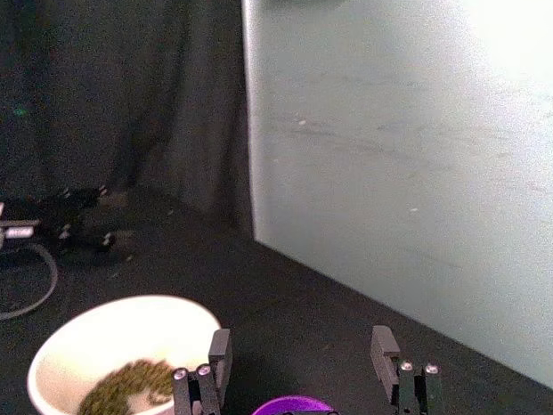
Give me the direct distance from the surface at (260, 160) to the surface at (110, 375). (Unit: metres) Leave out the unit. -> 0.777
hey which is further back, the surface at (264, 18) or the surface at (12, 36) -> surface at (264, 18)
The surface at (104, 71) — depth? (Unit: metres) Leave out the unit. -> 0.783
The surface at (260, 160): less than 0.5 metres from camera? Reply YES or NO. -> NO
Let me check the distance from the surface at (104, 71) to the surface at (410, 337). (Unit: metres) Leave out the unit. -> 0.803
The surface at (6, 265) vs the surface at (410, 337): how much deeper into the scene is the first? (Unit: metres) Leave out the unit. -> 0.105
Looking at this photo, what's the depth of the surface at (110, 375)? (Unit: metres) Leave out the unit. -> 0.303
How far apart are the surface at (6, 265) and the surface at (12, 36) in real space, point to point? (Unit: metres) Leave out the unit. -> 0.460
